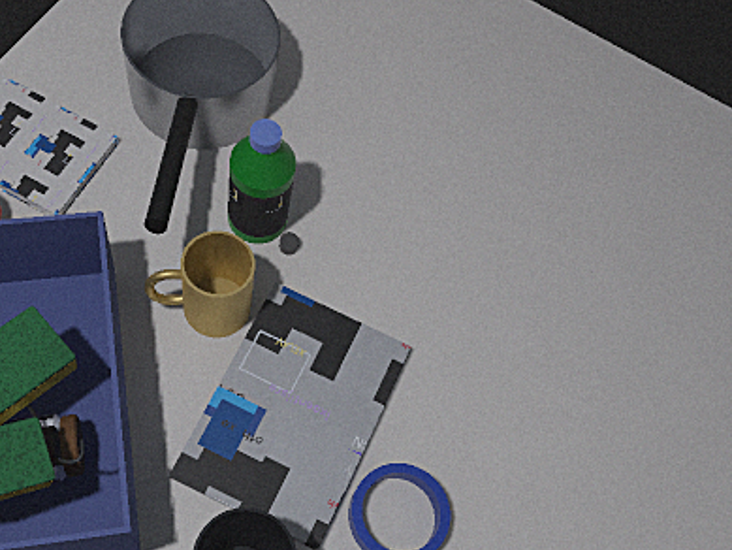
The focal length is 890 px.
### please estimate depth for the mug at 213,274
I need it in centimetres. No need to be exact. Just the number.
93

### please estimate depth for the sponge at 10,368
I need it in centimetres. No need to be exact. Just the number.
75

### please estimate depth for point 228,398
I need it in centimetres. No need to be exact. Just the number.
87

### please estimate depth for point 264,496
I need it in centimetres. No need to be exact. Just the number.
83

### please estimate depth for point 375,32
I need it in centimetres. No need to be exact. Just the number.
112

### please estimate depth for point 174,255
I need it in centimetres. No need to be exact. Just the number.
94

